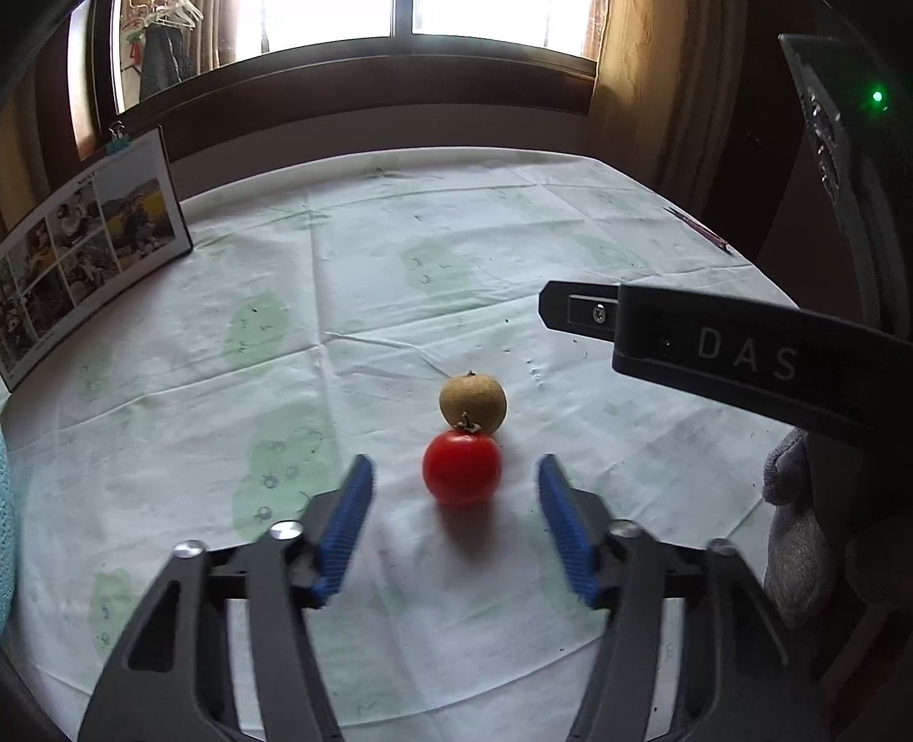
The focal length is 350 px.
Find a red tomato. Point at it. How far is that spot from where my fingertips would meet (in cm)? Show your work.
Where the fingertips would meet: pixel (452, 465), depth ≈ 13.1 cm
Red tomato: pixel (461, 464), depth ≈ 11.5 cm
Forward = object depth - fingertip depth = 11.5 - 13.1 = -1.6 cm
Right of the fingertips ≈ 0.3 cm
Down from the fingertips ≈ -0.5 cm
Total distance = √(forward² + right² + down²) = √((-1.6)² + 0.3² + (-0.5)²) = 1.7 cm
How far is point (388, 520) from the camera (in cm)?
12.1
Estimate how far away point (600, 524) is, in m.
0.08
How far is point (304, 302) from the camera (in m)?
0.20
